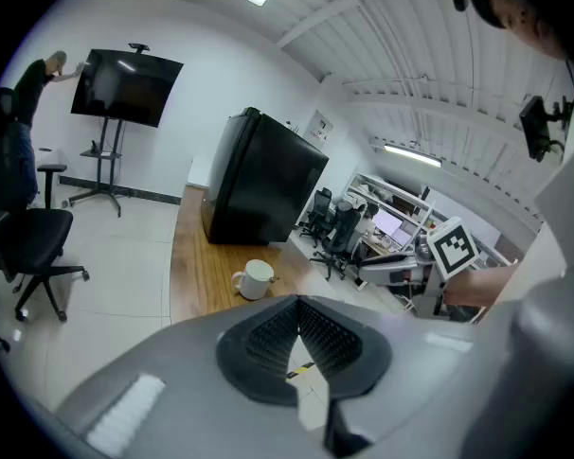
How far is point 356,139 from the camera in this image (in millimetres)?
2694

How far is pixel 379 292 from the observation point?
2228 mm

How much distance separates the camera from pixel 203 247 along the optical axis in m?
0.48

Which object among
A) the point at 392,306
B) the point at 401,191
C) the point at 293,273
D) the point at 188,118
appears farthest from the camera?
the point at 401,191

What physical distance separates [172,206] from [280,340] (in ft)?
7.66

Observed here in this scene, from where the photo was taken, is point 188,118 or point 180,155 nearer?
point 188,118

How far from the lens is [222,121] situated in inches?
58.73

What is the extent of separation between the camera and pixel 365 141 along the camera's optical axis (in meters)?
2.87

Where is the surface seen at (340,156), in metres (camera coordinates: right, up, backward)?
(1.108, 1.533, -2.684)

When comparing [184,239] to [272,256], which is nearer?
[184,239]

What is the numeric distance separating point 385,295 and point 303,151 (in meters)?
2.93

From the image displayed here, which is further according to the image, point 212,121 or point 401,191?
point 401,191

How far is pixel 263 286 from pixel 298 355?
0.24 m

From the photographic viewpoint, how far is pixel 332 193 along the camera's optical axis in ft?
10.38

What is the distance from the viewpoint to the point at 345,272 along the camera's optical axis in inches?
93.85

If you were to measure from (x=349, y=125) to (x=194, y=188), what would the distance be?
117.26 inches

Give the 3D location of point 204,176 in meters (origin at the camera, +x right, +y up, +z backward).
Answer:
(-0.698, 0.441, -1.077)

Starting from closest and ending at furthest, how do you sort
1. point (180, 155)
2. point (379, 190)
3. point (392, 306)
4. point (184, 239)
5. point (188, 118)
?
point (184, 239) < point (188, 118) < point (180, 155) < point (392, 306) < point (379, 190)

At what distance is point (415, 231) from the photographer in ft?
7.06

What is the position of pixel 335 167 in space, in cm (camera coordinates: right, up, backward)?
(102.1, 130.5, -278.2)

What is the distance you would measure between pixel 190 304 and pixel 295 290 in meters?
0.35

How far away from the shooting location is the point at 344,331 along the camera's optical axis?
0.06m

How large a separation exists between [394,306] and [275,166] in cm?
298.6
